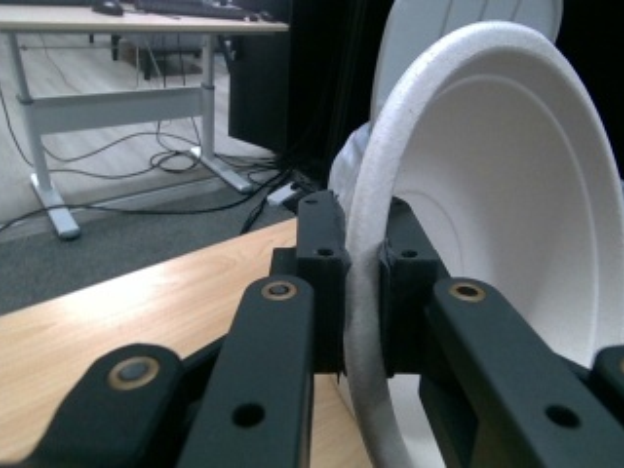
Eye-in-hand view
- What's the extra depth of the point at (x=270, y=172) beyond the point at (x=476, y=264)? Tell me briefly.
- Around 198.7 centimetres, I think.
